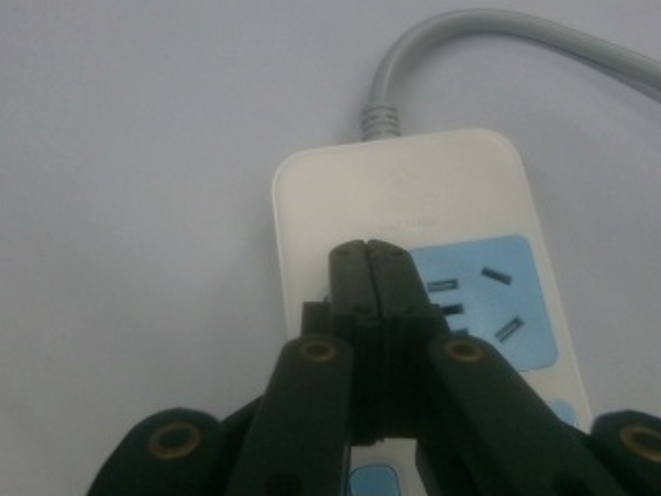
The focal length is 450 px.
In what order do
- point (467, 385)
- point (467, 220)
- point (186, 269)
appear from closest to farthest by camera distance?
point (467, 385)
point (467, 220)
point (186, 269)

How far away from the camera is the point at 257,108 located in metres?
0.163

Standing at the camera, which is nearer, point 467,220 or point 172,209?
point 467,220

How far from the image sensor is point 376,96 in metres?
0.146

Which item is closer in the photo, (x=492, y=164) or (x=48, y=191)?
(x=492, y=164)

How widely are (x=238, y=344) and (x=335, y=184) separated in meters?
0.059

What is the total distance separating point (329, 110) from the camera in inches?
6.43

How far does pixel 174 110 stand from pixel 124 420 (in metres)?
0.106

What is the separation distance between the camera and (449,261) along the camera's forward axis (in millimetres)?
117

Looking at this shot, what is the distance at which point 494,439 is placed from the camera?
0.053 metres

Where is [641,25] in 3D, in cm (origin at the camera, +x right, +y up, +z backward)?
(12.1, 8.6, -17.4)

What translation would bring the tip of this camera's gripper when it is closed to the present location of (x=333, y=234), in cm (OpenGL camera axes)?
(-0.7, 1.0, -0.8)

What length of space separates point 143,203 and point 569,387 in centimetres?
13.9

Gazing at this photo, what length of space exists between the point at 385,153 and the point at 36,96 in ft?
0.435

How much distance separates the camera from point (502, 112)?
0.537ft

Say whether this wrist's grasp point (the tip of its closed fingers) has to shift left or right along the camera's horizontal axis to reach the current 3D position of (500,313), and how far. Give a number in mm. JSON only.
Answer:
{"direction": "right", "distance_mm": 36}

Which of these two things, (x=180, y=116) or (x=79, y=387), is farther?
(x=180, y=116)

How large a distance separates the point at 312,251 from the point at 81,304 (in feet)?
0.267

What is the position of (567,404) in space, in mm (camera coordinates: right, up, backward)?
(57, -38, -108)

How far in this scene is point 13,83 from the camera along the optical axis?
0.540 ft

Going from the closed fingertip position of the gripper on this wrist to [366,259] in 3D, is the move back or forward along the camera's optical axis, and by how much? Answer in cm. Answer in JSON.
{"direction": "back", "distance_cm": 2.0}

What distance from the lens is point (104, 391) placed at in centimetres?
13.7

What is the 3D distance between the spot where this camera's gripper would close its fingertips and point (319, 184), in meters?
0.029

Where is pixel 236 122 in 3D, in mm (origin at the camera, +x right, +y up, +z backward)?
(-34, 45, -161)

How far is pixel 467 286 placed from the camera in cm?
11.6

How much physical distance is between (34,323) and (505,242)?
14.5cm

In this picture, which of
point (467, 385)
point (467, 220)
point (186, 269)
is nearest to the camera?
point (467, 385)
